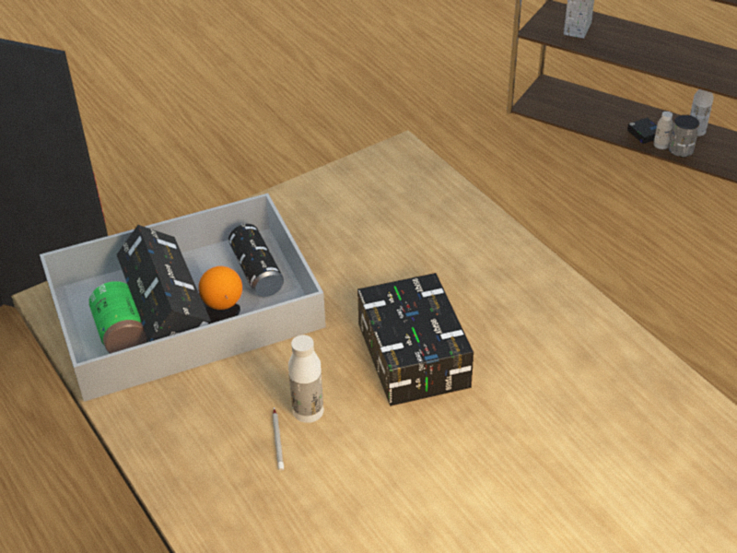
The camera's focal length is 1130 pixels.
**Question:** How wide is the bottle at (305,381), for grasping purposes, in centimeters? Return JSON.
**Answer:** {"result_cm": 4}

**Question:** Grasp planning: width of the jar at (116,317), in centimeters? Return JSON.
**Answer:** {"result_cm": 6}

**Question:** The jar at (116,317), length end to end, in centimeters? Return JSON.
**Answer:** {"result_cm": 11}

